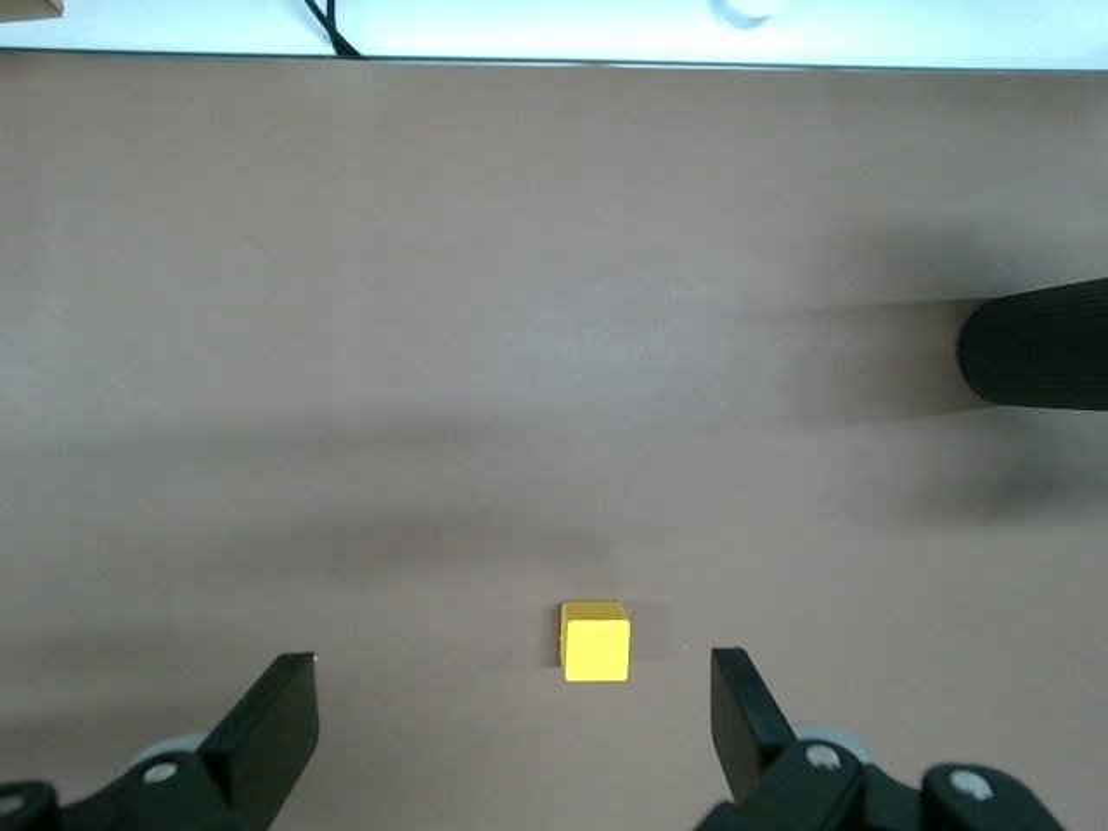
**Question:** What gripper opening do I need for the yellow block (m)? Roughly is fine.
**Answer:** 0.05 m

